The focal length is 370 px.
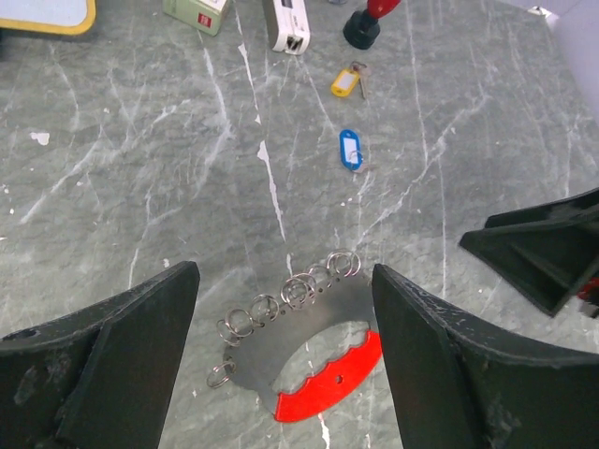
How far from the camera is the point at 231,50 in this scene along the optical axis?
1.225 feet

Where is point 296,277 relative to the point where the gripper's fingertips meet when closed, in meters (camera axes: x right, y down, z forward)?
(-0.003, 0.025, 0.169)

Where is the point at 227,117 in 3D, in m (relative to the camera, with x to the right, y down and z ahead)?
(-0.067, -0.104, 0.346)

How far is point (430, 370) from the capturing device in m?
0.069

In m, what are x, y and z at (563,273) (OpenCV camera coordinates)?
(0.173, 0.030, 0.236)

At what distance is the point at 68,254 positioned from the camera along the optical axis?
10.23 inches

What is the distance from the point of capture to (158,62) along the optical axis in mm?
338

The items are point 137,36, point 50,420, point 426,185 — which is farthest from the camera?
point 426,185

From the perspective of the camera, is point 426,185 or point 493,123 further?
point 493,123

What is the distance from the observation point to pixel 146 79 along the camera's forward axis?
1.074ft

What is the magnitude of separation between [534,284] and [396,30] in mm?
386

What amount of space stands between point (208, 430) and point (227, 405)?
20 millimetres

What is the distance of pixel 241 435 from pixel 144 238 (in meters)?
0.163

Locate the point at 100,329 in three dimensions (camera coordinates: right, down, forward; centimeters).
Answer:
(-4.3, 2.2, 7.8)

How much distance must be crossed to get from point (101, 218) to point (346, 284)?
209 mm

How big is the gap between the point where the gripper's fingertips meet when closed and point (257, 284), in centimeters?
16.1

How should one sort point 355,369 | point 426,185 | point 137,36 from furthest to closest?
point 426,185, point 137,36, point 355,369

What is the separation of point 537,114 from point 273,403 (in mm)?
561

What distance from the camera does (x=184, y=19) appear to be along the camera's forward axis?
357 millimetres

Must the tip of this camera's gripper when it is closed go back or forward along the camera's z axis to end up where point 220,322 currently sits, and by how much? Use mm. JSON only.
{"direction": "forward", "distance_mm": 134}

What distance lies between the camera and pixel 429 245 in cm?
38.6

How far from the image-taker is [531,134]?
52.8cm

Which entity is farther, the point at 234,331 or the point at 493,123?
the point at 493,123

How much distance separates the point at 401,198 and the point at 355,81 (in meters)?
0.145

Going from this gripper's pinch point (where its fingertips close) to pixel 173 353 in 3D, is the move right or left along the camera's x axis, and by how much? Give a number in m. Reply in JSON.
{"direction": "left", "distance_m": 0.040}

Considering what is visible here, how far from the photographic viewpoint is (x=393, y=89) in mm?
446
